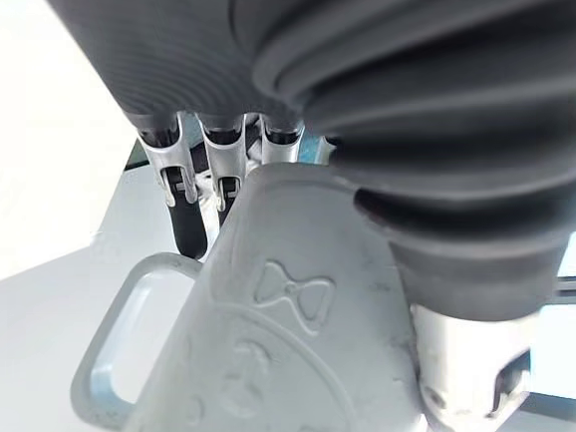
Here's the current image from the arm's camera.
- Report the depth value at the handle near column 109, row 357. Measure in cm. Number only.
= 10.6
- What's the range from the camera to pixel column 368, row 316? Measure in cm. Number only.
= 7.3
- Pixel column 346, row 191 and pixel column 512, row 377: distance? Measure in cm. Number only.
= 5.8
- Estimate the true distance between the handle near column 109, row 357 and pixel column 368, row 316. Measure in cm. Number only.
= 9.3
